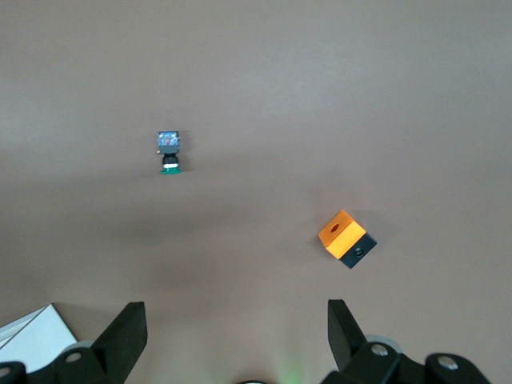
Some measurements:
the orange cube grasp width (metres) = 0.094
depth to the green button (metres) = 0.560
